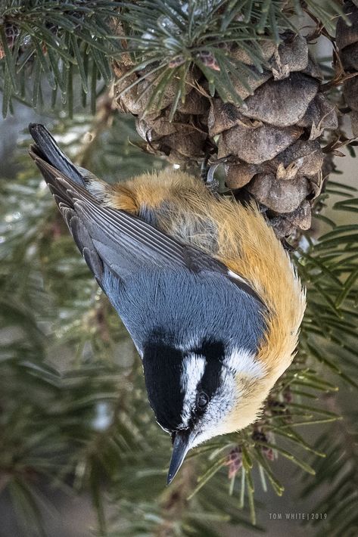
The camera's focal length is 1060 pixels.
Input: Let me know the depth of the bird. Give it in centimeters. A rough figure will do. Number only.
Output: 29
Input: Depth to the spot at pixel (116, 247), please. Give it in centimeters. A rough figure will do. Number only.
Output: 29
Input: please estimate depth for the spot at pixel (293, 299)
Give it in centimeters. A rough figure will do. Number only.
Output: 27
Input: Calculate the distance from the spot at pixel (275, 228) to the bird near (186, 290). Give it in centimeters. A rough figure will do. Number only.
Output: 4
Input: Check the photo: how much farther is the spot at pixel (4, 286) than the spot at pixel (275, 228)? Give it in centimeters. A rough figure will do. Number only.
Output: 7
